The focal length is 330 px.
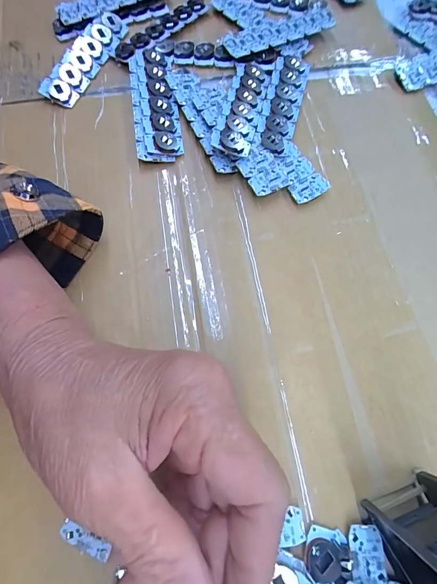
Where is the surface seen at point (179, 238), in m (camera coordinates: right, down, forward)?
(-0.029, -0.039, 0.243)

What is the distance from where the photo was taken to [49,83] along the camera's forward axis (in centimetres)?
27.4

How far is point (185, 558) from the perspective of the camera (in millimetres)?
112

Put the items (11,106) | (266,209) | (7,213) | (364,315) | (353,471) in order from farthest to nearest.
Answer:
(11,106) → (266,209) → (364,315) → (353,471) → (7,213)

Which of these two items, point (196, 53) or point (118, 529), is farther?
point (196, 53)

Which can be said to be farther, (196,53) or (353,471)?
(196,53)

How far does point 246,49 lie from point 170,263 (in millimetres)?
207

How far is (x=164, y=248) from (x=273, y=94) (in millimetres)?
163

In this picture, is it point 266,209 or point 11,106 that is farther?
point 11,106

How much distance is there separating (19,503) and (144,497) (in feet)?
0.373

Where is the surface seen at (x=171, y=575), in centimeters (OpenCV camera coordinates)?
(-1.5, 9.2, 10.9)

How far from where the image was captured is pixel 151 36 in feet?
0.969

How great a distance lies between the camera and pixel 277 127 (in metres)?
0.262

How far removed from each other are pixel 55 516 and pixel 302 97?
341mm

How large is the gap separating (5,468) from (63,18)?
36.3 cm

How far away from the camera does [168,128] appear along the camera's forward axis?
26.2 centimetres

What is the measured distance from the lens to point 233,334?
0.717 ft

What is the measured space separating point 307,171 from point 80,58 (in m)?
0.217

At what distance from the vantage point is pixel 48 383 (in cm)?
12.5

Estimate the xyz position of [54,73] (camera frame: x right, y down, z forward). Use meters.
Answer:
(-0.137, -0.182, 0.279)

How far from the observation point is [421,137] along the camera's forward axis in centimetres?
27.7

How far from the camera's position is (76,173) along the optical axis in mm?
267

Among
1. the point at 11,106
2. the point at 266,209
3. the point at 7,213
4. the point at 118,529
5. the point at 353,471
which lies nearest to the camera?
the point at 118,529
